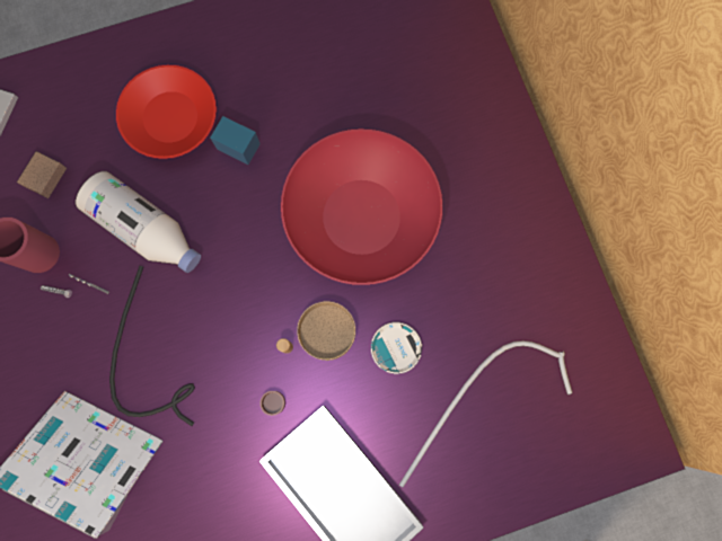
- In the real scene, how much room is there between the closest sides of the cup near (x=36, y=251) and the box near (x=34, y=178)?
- Roughly 2 inches
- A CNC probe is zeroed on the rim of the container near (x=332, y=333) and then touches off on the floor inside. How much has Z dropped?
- Roughly 1 inch
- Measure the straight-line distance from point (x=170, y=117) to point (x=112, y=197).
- Roughly 6 inches
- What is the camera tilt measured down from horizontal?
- Roughly 79°
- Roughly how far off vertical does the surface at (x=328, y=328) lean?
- Roughly 90°
